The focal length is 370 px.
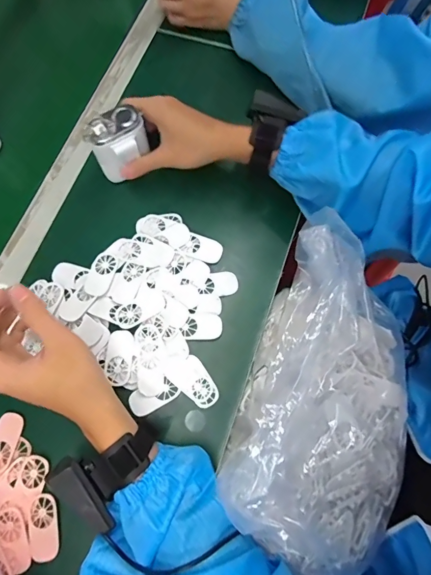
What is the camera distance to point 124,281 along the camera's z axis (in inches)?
17.44

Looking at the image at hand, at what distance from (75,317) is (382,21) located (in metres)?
0.495

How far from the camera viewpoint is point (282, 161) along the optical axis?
0.414m

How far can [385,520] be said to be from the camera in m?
0.388

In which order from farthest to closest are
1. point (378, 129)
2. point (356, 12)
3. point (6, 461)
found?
point (356, 12), point (378, 129), point (6, 461)

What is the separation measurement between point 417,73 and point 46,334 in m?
0.447

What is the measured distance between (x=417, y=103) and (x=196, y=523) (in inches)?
18.96

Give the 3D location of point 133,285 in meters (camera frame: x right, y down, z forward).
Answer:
(-0.098, -0.003, 0.440)

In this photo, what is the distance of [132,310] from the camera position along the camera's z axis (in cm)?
42.8

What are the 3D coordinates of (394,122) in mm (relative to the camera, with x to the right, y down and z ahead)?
(214, -199, 455)

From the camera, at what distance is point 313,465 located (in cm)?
38.8

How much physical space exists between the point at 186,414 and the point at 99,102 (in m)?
0.452

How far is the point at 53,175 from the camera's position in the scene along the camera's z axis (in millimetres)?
494

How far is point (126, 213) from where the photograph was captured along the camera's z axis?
1.660 feet

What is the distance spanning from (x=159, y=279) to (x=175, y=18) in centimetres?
41.1

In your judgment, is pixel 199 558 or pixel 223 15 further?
pixel 223 15

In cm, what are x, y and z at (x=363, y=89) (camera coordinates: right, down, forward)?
(17.5, -23.7, 44.9)

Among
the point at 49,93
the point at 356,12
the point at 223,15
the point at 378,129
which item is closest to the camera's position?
the point at 378,129

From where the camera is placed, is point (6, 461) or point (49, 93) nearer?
point (6, 461)

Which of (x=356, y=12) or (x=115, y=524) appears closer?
(x=115, y=524)

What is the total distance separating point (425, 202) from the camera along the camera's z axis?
0.360m

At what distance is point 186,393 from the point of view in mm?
412

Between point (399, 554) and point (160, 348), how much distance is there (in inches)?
11.71
